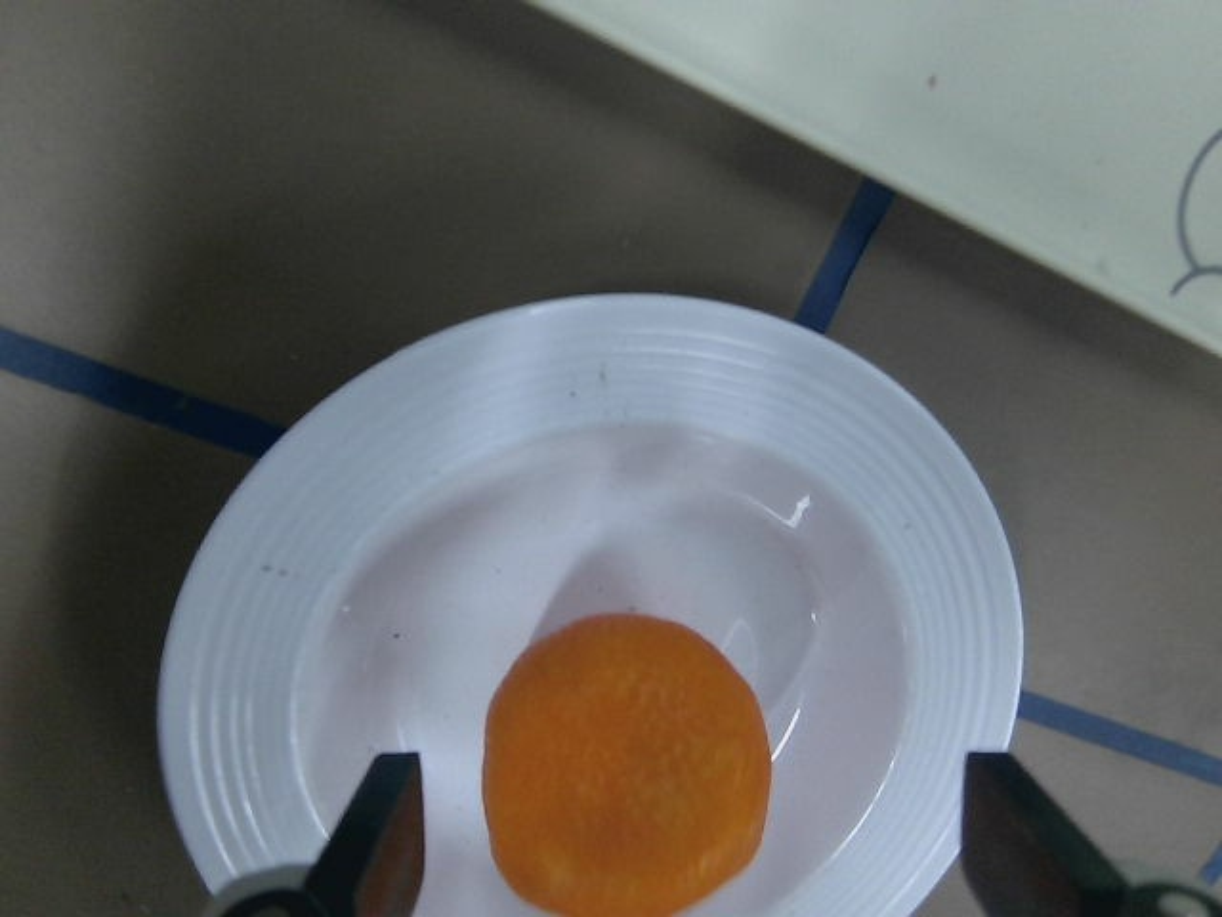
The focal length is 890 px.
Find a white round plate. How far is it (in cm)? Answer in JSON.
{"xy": [697, 463], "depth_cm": 22.0}
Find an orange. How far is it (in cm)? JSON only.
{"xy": [625, 736], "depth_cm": 19.2}
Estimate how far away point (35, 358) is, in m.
0.21
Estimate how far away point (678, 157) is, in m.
0.22
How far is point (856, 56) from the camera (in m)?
0.21
